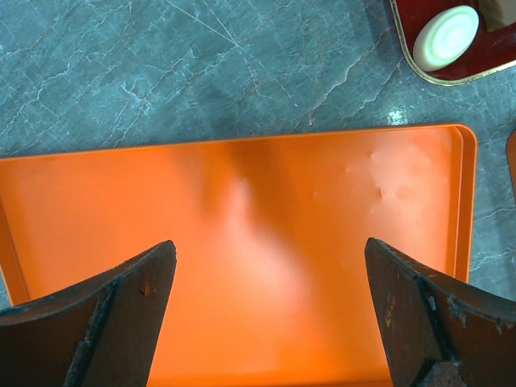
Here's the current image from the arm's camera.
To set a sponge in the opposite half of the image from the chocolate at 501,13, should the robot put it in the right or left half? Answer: left
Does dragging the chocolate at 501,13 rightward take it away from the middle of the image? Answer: yes
